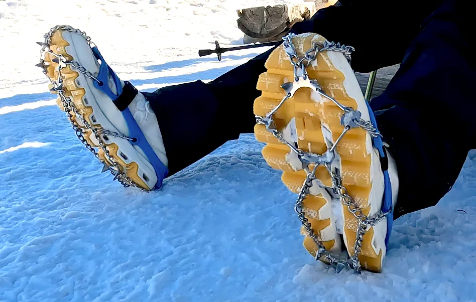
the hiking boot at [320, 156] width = 5 in
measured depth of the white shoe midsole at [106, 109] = 42 in
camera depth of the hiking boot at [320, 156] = 30 in
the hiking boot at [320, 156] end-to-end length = 10 in
